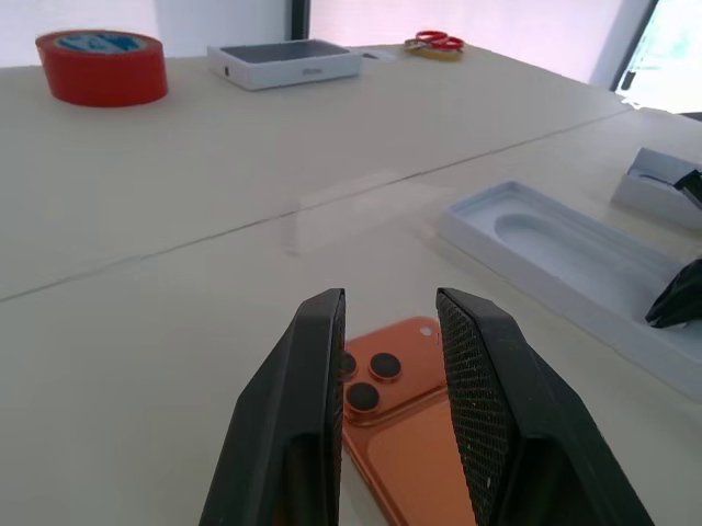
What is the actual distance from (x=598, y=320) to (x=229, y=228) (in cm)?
23.0

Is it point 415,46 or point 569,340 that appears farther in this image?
point 415,46

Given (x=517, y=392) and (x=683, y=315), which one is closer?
(x=517, y=392)

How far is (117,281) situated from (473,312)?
0.705 ft

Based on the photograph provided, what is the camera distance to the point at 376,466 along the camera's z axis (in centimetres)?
15.9

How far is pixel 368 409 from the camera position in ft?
0.563

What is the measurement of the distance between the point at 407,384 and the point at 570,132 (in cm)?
46.6

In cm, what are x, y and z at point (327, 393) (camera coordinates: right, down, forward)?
(-0.4, 1.9, 6.3)

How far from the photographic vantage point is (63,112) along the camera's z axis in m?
0.404

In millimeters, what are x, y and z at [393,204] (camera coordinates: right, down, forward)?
(32, -47, 336)

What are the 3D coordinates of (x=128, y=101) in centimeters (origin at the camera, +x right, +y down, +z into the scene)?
(-22.8, -16.8, 43.7)

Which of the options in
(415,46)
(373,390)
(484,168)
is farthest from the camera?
(415,46)

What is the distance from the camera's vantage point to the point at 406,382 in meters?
0.187

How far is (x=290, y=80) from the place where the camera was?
534 millimetres

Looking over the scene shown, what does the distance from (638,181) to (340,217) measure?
26.5 cm

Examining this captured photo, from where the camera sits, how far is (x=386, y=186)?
35.7 centimetres

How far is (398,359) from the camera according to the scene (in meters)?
0.193

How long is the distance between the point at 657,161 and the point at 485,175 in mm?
188

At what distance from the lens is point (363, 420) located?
0.171m

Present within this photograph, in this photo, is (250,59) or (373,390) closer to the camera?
(373,390)

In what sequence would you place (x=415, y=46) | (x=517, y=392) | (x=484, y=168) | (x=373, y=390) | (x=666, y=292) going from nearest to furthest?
(x=517, y=392)
(x=373, y=390)
(x=666, y=292)
(x=484, y=168)
(x=415, y=46)

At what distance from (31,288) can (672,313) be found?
34.6 centimetres

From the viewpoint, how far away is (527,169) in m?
0.417
